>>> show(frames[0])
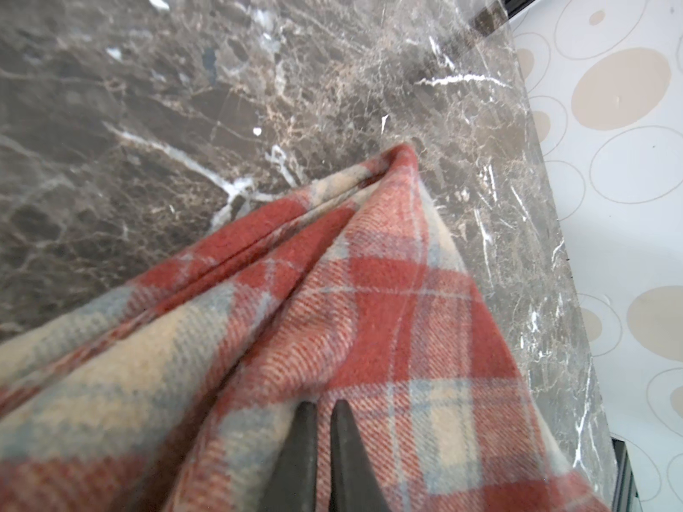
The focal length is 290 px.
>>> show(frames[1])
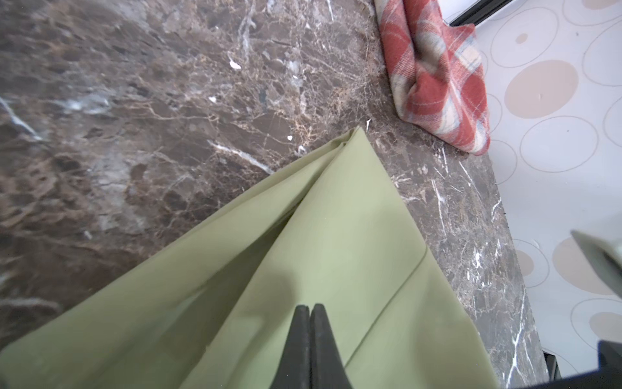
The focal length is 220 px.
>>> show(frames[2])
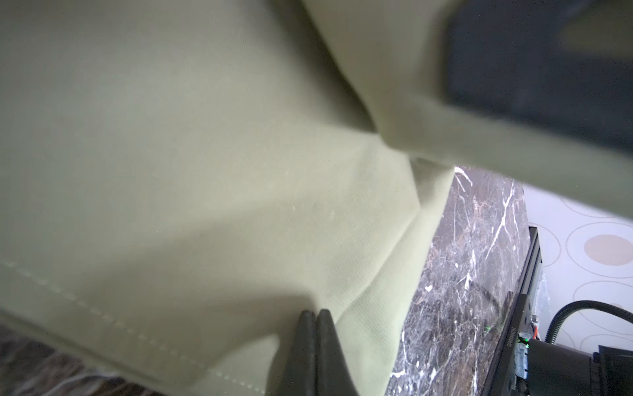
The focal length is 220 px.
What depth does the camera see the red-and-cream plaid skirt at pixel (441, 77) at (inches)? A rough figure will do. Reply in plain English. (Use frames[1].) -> The red-and-cream plaid skirt at pixel (441, 77) appears at a camera distance of 9in.
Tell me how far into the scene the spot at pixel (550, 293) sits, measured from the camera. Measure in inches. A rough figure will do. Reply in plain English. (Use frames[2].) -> The spot at pixel (550, 293) is at a depth of 19in.
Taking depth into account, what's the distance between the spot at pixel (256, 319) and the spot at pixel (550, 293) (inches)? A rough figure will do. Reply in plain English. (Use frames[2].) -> The spot at pixel (256, 319) and the spot at pixel (550, 293) are 28in apart.
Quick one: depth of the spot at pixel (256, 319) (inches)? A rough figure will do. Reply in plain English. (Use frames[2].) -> Along the camera's viewing axis, the spot at pixel (256, 319) is 3in out.
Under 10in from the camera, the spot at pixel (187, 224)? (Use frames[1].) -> yep
